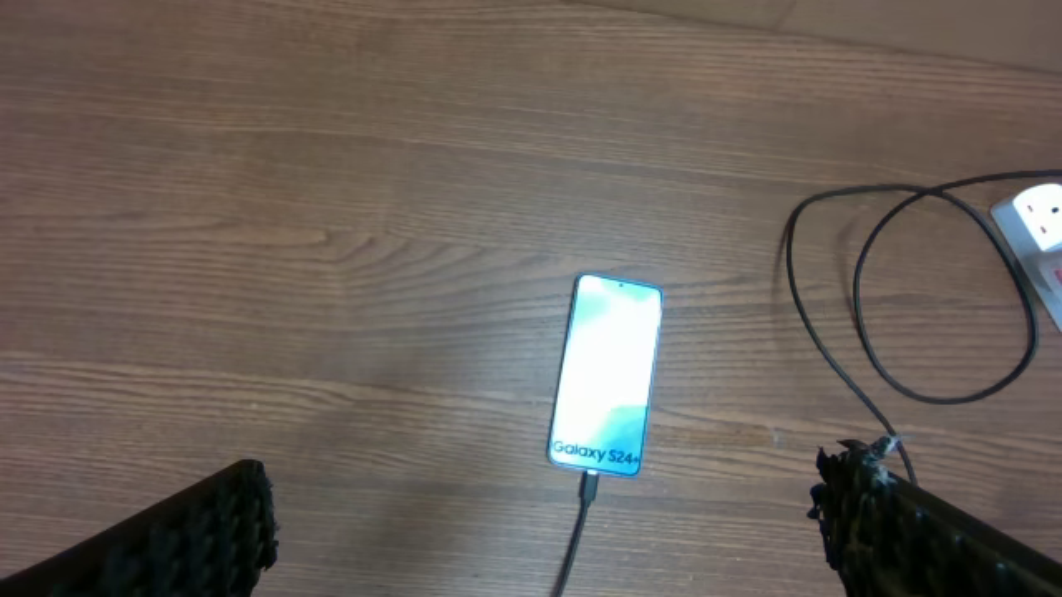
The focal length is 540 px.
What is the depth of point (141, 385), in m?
0.41
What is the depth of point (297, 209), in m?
0.45
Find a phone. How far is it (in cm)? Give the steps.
Position in the image: (599, 431)
Opposite edges: (592, 469), (623, 281)
Size in pixels = √((623 − 592)² + (469 − 281)²) = 191 px
Real size ≈ 15.6 cm
Depth = focal length × real size ÷ size in pixels = 540 × 15.6 ÷ 191 = 44.1 cm
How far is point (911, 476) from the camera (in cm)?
45.7
